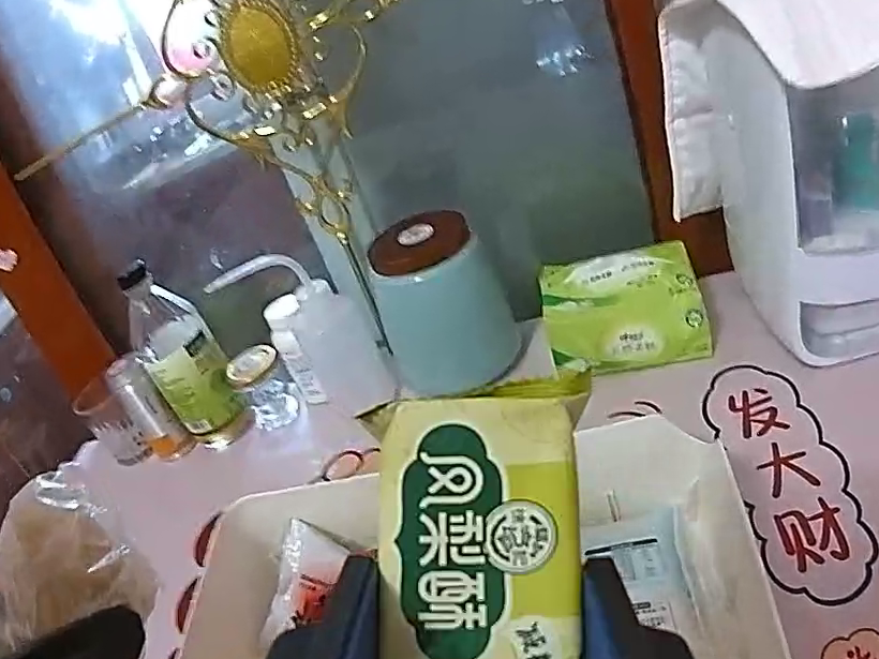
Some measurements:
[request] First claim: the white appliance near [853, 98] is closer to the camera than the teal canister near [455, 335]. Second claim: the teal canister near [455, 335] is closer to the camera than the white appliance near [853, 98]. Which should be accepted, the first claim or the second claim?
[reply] The first claim
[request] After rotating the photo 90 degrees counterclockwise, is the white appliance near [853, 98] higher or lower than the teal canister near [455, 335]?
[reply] Higher
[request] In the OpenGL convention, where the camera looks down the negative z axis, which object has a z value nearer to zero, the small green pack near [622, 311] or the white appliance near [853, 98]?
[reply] The white appliance
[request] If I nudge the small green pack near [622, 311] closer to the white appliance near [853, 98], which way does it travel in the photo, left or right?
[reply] Right
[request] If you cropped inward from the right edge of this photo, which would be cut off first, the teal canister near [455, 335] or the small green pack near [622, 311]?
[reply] The small green pack
